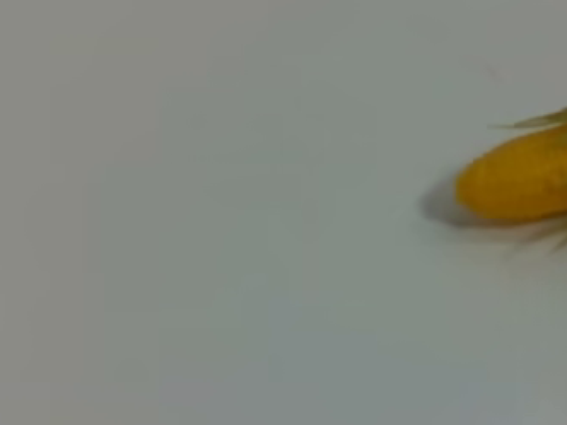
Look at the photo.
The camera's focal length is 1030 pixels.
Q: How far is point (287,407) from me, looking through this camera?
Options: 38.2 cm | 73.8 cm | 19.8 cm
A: 38.2 cm
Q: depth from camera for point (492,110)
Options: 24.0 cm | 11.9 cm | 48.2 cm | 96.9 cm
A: 48.2 cm
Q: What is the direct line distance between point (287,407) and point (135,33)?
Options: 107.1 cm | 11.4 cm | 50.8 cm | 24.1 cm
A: 24.1 cm
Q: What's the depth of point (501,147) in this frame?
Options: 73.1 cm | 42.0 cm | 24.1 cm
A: 42.0 cm
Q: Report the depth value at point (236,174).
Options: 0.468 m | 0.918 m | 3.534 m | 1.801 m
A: 0.468 m
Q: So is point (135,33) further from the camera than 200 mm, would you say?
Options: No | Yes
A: Yes
